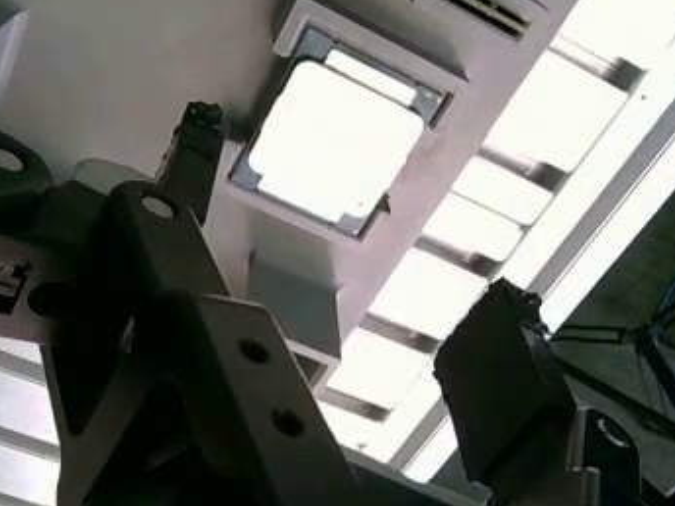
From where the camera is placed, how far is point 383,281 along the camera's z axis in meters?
0.282

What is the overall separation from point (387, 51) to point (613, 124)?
8.6 cm

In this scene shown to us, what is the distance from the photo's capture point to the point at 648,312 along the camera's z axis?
4.487 feet

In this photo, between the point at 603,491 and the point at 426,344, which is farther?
the point at 426,344

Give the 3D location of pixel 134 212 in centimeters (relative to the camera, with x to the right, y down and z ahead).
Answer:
(-2.8, -0.5, 10.5)

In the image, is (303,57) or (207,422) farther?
(303,57)

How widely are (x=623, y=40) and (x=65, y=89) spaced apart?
0.566 ft

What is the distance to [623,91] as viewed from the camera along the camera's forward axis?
258mm

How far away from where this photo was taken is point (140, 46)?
9.14 inches

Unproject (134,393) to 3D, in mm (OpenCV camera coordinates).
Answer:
(-25, 17, 93)

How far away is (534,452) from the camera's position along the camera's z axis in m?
0.124

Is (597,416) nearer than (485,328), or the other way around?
(597,416)

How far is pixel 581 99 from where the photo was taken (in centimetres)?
25.7

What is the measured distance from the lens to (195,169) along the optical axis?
12.9 centimetres

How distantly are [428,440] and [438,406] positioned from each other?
1.8 centimetres

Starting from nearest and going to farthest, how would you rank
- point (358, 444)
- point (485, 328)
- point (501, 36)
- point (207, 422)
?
point (207, 422)
point (485, 328)
point (501, 36)
point (358, 444)

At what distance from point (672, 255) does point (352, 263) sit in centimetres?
116.7

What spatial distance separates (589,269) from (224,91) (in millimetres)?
148

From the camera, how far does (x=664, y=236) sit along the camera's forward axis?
4.226 feet

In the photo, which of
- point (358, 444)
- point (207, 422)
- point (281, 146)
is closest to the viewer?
point (207, 422)

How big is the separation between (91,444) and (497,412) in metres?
0.070

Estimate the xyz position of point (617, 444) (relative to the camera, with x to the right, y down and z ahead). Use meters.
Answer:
(0.041, 0.028, 0.116)

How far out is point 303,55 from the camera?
224mm
